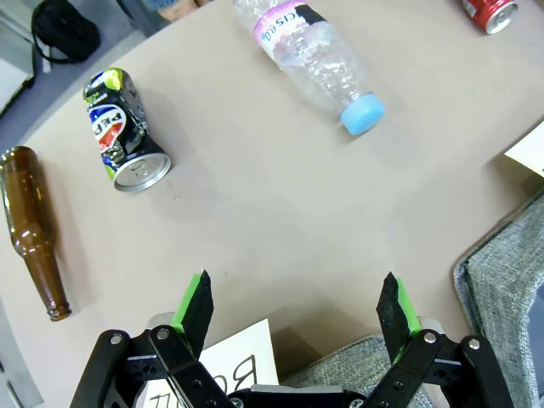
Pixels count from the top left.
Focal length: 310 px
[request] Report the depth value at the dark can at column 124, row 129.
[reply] Roughly 225 millimeters.
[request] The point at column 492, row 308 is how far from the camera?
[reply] Roughly 159 millimeters.
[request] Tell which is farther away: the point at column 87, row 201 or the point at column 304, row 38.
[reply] The point at column 87, row 201.
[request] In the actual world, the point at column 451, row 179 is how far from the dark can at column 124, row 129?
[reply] Roughly 271 millimeters.
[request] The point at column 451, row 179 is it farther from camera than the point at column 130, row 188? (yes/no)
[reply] No.
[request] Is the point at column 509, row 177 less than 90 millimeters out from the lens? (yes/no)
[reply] No.
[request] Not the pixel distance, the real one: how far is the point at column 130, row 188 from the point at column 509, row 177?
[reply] Roughly 344 millimeters.
